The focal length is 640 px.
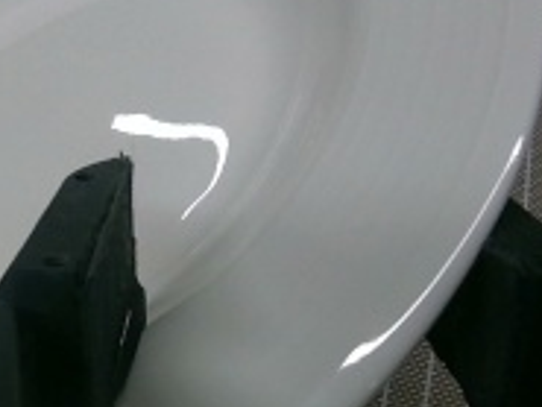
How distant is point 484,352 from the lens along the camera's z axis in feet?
0.26

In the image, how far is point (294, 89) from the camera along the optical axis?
118 mm

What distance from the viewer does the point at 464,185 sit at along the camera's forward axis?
78mm

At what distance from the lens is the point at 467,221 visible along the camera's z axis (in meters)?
0.08

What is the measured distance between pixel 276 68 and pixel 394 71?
0.04 meters

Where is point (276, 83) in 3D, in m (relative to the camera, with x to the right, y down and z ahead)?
(0.001, -0.024, 0.126)

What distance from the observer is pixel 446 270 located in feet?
0.24

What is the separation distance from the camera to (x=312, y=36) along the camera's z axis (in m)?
0.12

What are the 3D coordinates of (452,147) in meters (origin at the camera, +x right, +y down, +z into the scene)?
(0.022, -0.007, 0.081)

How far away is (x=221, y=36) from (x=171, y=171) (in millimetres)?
39

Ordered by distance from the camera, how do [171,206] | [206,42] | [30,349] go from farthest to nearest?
1. [206,42]
2. [171,206]
3. [30,349]

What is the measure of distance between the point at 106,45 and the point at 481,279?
11.8 centimetres

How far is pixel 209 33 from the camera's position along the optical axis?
0.15 metres

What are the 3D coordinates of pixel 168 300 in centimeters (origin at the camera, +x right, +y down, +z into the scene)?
(-1.4, 1.3, 8.7)

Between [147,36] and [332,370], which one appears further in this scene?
[147,36]

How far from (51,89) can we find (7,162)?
0.02 meters

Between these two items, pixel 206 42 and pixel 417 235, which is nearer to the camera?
pixel 417 235

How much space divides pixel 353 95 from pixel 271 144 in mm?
26

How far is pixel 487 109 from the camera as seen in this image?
82 millimetres

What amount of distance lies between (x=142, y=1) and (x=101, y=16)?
1.2 cm

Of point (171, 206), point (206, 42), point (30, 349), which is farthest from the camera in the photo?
point (206, 42)

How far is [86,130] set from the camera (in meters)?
0.15
